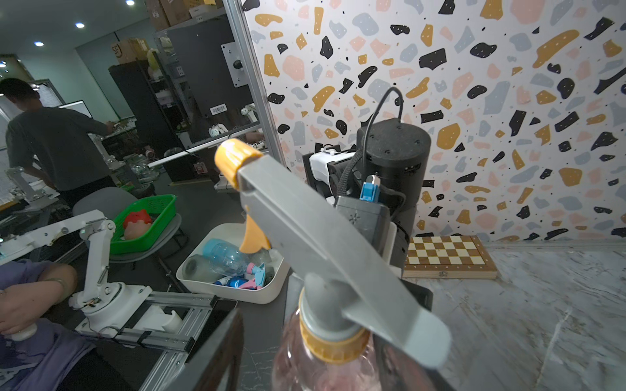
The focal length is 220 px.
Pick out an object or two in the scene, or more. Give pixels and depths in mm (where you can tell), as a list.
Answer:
- folded chessboard box (447,257): 601 mm
- white bin (237,294): 626 mm
- grey-and-orange nozzle (305,217)

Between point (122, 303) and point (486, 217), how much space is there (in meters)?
1.141

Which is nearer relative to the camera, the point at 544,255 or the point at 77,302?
the point at 544,255

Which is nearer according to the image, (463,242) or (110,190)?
(463,242)

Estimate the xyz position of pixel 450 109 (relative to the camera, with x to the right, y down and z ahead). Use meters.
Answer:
(0.358, -0.200, 0.554)

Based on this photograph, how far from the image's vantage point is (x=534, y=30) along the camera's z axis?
0.453 metres

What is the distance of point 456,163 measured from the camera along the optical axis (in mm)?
613

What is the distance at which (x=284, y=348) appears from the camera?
11.3cm

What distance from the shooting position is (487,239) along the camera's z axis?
703mm

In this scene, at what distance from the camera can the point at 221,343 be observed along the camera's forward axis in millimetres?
68

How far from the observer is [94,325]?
2.083 ft

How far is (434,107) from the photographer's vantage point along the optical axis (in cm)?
55.9

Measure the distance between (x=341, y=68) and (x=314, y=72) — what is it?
71mm

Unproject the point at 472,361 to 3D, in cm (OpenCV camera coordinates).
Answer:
(32.4, 30.8, 43.4)

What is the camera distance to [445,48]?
0.498 metres

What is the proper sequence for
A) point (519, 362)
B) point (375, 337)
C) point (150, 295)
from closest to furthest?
point (375, 337)
point (519, 362)
point (150, 295)

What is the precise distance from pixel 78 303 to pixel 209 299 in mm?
359

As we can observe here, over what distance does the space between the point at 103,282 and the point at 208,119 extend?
1.851 ft
